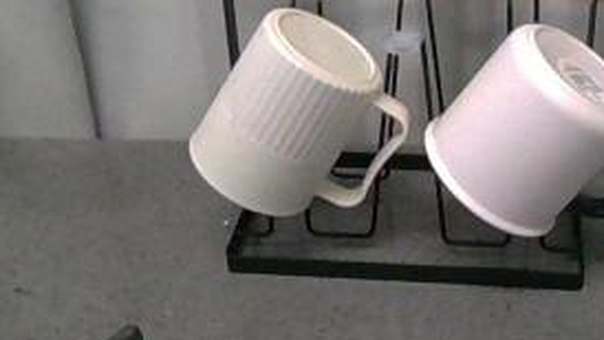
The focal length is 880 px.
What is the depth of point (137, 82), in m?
0.685
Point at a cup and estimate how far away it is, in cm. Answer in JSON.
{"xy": [270, 140], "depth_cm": 48.3}
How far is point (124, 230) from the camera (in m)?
0.594
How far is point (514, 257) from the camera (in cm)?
56.3
